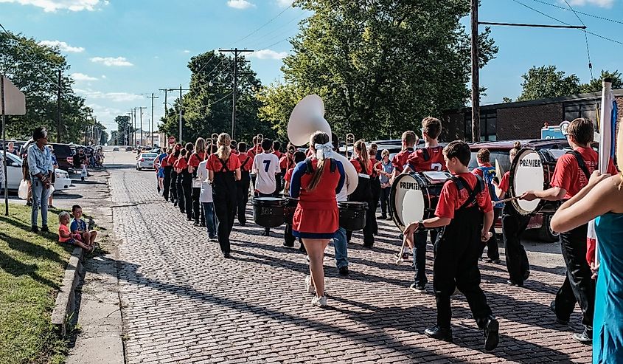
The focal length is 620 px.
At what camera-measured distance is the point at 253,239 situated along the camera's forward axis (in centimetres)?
1201

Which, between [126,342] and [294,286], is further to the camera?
[294,286]

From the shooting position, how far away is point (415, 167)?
7.75m

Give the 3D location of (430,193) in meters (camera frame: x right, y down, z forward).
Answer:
(1.14, 0.11, 5.90)

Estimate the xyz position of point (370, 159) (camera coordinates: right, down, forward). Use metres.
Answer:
(1.20, -0.47, 12.62)

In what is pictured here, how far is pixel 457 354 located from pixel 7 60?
64.2 m

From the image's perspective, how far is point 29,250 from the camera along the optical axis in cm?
934

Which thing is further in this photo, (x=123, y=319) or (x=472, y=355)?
(x=123, y=319)

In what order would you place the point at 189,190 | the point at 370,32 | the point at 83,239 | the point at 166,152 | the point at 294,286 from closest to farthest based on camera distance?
the point at 294,286
the point at 83,239
the point at 189,190
the point at 166,152
the point at 370,32

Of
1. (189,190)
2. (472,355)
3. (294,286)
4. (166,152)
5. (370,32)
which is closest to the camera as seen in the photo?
(472,355)

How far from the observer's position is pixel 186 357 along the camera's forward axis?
17.7 feet

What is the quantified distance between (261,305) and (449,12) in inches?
1299

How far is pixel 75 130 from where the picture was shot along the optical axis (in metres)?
67.4

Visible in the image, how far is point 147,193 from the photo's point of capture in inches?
925

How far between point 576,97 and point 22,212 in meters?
29.5

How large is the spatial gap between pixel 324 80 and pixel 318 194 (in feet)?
106

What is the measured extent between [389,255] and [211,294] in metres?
3.86

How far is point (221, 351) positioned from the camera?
554 cm

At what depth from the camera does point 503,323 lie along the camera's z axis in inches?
249

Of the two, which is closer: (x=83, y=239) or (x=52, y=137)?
(x=83, y=239)

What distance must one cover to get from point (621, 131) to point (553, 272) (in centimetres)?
696

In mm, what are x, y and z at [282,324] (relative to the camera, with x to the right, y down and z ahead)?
(-293, 1451, 6324)

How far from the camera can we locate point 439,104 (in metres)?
37.4
